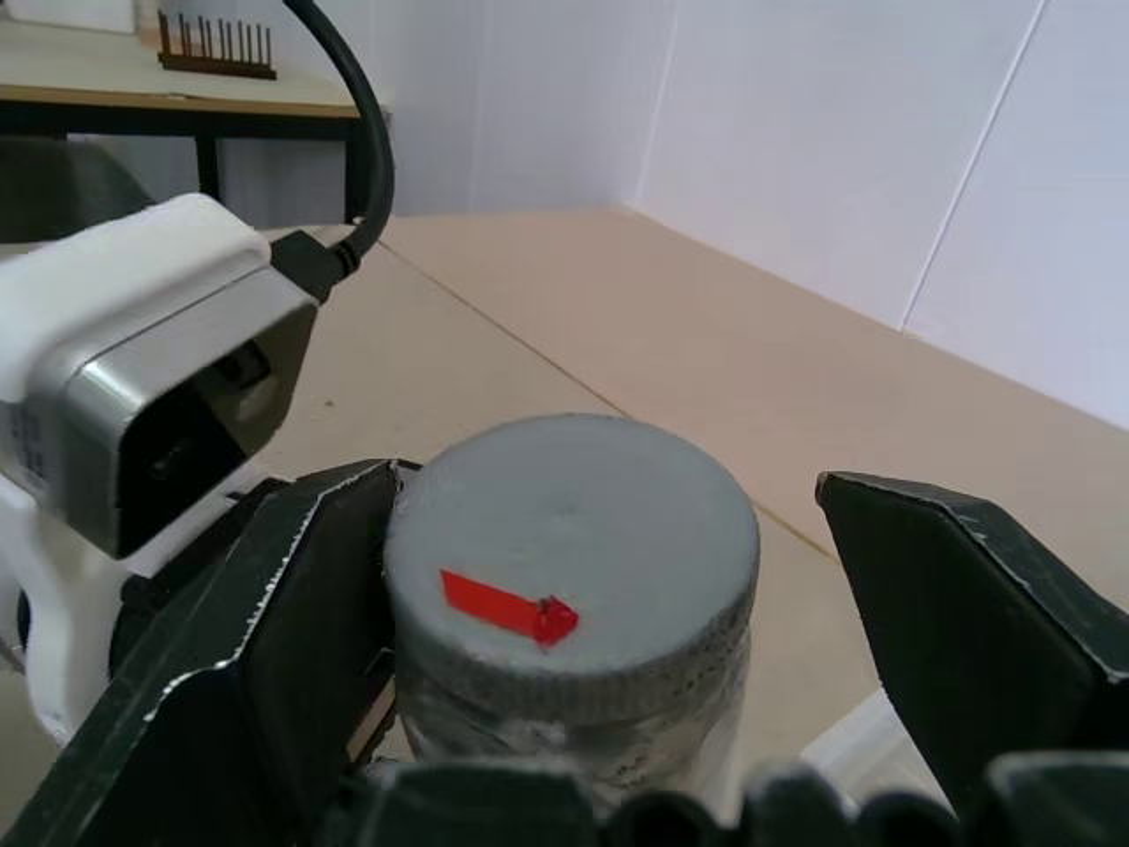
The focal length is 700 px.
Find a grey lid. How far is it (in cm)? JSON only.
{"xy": [574, 572], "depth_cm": 7.7}
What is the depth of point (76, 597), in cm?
12.2
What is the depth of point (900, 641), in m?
0.08
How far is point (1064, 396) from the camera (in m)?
0.58
